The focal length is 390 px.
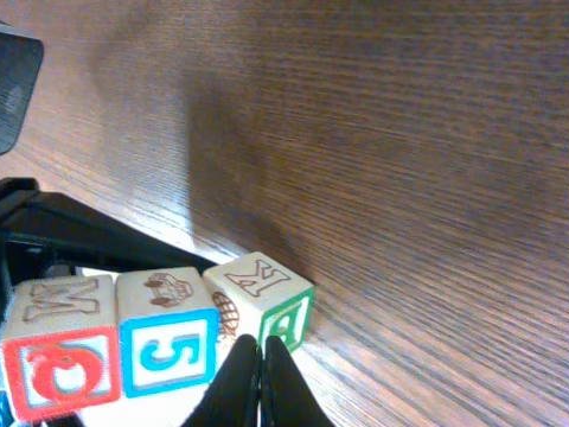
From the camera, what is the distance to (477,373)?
11.2 cm

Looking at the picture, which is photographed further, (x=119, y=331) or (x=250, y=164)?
(x=250, y=164)

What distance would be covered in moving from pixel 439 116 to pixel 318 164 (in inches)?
1.65

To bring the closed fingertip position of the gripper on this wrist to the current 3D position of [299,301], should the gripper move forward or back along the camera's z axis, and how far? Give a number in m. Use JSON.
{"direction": "forward", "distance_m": 0.043}

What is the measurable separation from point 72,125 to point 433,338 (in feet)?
0.878

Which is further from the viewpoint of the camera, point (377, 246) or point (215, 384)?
point (377, 246)

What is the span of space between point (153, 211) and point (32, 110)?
0.202 m

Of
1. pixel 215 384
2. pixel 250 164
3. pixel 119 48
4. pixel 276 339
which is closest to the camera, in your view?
pixel 215 384

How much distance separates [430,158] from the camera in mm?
108

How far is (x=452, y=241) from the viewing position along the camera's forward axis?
109 millimetres

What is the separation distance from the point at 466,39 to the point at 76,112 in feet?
0.828

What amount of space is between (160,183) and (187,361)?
115 mm

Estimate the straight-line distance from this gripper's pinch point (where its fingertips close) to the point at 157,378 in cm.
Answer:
3.7

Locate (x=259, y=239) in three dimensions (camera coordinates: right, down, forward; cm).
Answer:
(-1.1, 1.1, 16.1)

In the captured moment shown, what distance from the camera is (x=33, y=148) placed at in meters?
0.340

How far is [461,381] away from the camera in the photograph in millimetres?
116

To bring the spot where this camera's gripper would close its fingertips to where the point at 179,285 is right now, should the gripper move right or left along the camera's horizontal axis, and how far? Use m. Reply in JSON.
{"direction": "left", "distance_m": 0.027}

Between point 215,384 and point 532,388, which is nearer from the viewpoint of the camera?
point 215,384

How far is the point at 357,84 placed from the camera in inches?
4.62

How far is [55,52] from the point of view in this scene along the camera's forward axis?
10.38 inches

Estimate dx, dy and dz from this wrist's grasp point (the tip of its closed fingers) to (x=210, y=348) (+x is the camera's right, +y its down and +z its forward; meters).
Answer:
(-0.016, 0.007, 0.021)

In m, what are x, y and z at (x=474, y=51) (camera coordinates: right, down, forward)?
(0.046, -0.039, 0.095)

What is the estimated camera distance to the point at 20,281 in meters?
0.122

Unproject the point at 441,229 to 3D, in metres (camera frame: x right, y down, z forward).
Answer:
(0.043, 0.004, 0.110)

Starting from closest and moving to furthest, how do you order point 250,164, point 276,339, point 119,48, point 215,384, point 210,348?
point 215,384 < point 276,339 < point 210,348 < point 250,164 < point 119,48

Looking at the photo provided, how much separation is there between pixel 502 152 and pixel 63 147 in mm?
299

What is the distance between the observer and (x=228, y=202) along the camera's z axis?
169mm
